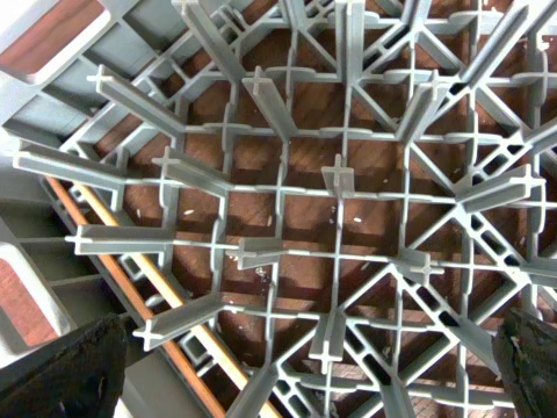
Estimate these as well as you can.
Estimate the distance between the camera and point [434, 195]. In m, please. -> 0.229
How far is point [303, 92] beyond point [412, 199] as seen from the camera? In m, please. -> 0.038
Is the camera more than 0.5 metres away from point [537, 268]? (yes/no) -> no
Would point [101, 230] be farther from the viewpoint than point [298, 164]? (yes/no) -> no
